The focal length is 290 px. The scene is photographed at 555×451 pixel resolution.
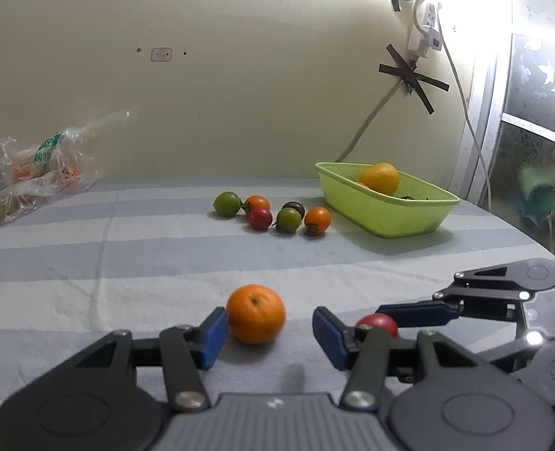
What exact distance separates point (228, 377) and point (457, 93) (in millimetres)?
806

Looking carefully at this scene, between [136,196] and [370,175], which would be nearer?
[136,196]

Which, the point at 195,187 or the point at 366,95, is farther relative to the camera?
the point at 366,95

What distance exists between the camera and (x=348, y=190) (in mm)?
341

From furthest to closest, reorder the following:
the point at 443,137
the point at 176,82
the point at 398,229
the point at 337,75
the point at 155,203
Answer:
the point at 443,137
the point at 337,75
the point at 176,82
the point at 155,203
the point at 398,229

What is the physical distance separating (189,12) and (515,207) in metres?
0.85

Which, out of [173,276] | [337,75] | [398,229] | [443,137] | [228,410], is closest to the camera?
[228,410]

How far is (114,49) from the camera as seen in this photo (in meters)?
0.34

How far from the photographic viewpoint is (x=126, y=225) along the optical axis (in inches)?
11.33

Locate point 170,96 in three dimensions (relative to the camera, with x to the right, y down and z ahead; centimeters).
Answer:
(-17.5, -21.5, 41.6)

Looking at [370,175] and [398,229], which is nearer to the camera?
[398,229]

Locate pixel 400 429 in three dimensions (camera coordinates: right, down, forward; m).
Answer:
(0.024, 0.039, 0.042)

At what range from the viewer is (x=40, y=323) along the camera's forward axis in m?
0.14

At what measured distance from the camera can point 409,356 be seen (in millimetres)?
89

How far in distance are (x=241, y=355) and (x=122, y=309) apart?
0.09m

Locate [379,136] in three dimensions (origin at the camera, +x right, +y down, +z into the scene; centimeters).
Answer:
(22.0, -19.6, 57.9)

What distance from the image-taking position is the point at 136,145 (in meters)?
0.43

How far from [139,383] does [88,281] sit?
0.11m

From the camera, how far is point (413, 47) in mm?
476

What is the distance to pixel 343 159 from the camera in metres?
0.58

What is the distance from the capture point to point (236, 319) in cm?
15.6

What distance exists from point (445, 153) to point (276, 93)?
0.49 metres

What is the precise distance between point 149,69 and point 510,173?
85.5 centimetres
